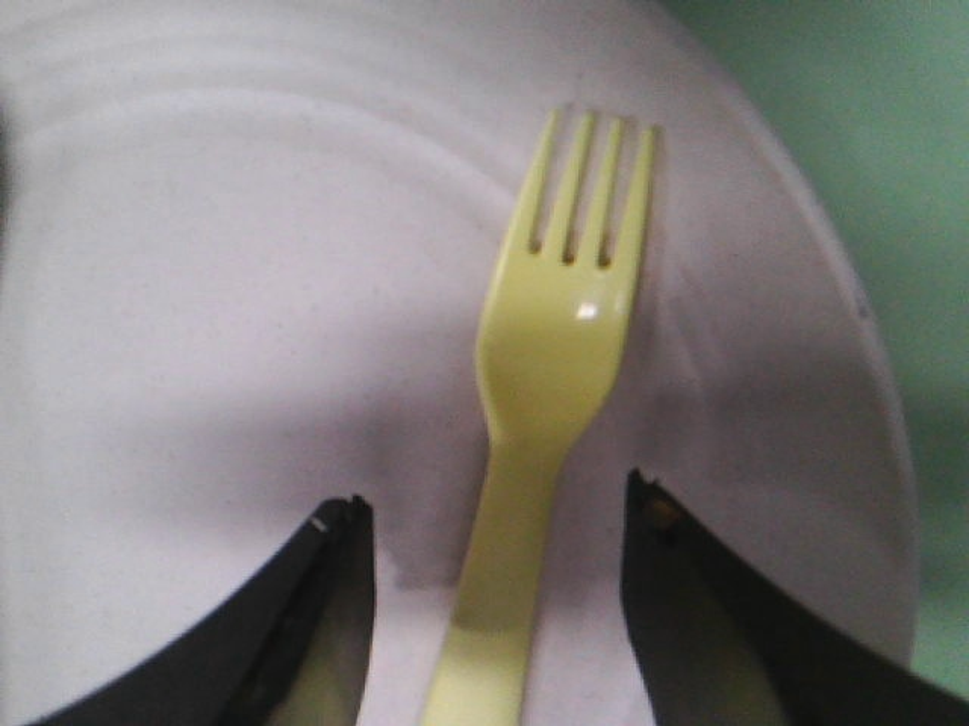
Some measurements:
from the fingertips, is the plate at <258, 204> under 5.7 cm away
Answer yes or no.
no
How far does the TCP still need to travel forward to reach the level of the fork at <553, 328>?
0.9 in
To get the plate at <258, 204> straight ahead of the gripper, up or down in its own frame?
up
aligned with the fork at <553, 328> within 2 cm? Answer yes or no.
no
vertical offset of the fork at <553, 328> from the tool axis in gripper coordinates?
up: 1.1 in
